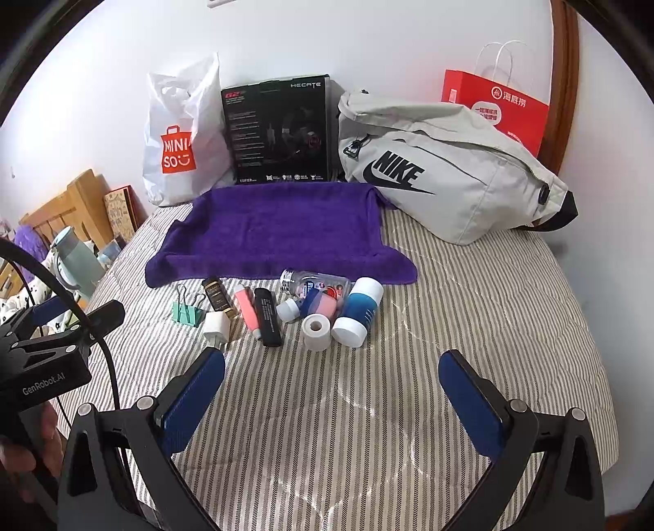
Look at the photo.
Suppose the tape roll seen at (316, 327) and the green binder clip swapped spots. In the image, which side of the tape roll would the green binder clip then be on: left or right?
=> right
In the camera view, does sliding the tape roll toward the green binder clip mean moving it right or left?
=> left
